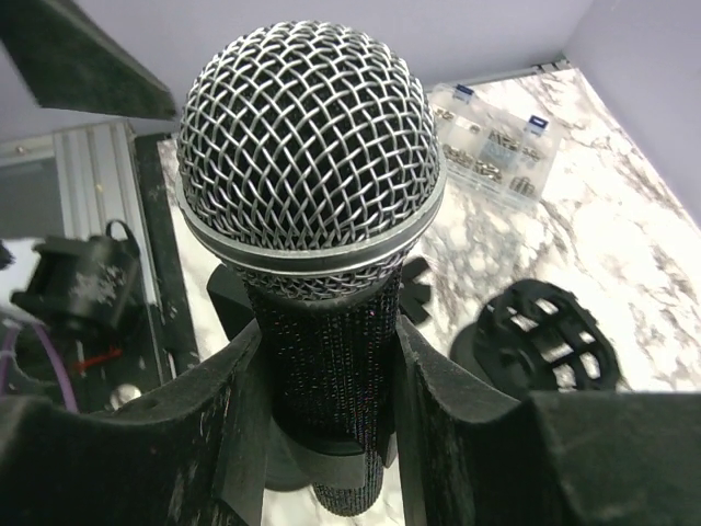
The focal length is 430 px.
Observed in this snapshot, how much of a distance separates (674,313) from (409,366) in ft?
2.041

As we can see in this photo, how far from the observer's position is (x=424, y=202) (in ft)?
0.273

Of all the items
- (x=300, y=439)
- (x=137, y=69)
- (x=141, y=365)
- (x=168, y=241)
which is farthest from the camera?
(x=168, y=241)

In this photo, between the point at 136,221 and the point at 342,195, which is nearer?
the point at 342,195

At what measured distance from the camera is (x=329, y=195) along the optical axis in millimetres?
73

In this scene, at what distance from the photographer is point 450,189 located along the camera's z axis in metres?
0.606

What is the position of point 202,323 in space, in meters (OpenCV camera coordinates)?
(-0.173, 0.067, 0.492)

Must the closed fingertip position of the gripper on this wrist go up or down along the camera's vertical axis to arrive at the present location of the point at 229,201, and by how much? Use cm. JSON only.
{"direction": "up", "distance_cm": 3.1}

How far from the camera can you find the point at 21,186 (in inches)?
21.19

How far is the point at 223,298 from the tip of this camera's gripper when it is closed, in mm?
51

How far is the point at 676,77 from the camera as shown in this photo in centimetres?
61.0

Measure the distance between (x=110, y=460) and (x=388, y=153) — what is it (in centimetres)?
5.9

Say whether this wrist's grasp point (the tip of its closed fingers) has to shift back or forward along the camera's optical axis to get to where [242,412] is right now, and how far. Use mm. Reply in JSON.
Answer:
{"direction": "back", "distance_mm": 64}

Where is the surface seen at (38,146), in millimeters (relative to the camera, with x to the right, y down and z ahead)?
(-416, -157, 562)

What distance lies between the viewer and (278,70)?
2.87 inches

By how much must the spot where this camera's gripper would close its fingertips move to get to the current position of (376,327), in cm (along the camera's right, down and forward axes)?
(1.2, -0.4, -4.1)

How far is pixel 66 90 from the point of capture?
0.190m

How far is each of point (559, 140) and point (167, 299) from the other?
61.2cm

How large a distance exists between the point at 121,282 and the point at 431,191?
0.376 metres

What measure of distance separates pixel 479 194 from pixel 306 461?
0.521m

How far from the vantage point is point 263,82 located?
0.072 m

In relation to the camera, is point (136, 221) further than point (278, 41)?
Yes

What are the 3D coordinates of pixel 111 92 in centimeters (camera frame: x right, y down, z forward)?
(-10.5, -7.5, 18.5)

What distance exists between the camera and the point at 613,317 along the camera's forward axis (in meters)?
0.550

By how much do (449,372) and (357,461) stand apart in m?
0.072

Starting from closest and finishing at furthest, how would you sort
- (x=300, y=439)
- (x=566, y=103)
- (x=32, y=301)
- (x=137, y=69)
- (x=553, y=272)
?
1. (x=300, y=439)
2. (x=137, y=69)
3. (x=32, y=301)
4. (x=553, y=272)
5. (x=566, y=103)

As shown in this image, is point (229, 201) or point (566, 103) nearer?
point (229, 201)
